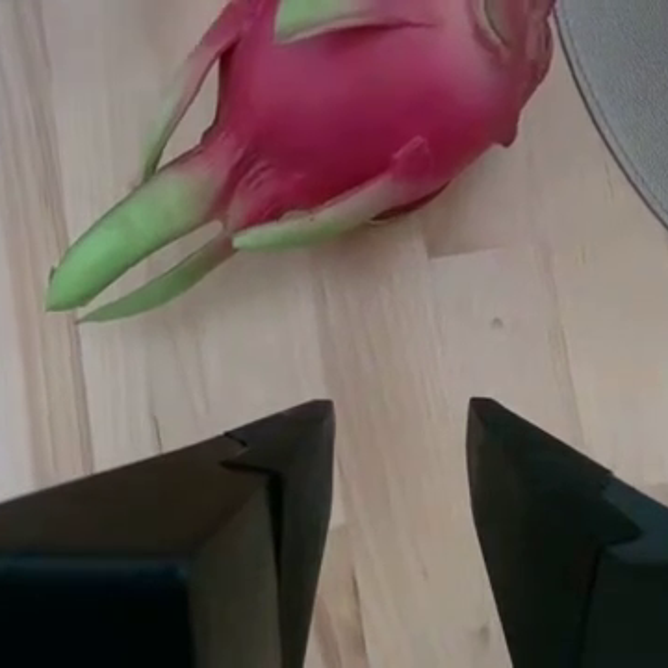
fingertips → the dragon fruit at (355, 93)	3.7 in
